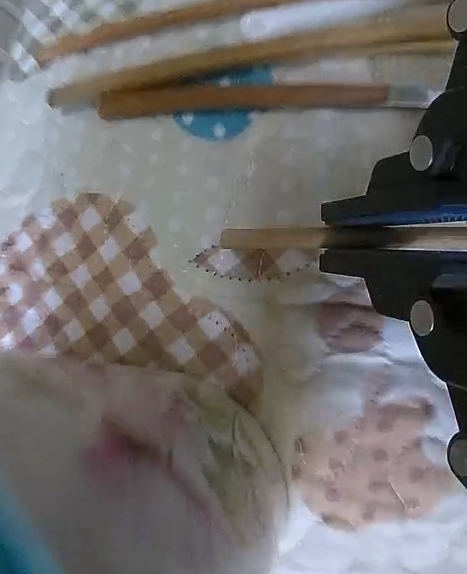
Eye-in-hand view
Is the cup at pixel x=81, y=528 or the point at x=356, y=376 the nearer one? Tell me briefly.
The cup at pixel x=81, y=528 is nearer.
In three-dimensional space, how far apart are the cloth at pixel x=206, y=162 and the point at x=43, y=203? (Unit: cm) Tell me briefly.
Looks like 7.8 centimeters.
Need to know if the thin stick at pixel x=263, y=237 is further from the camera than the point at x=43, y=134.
No
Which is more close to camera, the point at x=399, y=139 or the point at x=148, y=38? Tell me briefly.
Going with the point at x=399, y=139.
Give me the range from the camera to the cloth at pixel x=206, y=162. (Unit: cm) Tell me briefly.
Depth: 16.0 centimeters.
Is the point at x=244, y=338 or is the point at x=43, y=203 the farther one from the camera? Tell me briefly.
That would be the point at x=43, y=203.
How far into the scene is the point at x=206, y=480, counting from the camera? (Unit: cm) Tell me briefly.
Estimated at 8.2 centimeters.
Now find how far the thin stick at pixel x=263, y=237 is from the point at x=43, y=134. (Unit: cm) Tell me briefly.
Just about 12.0 centimeters.
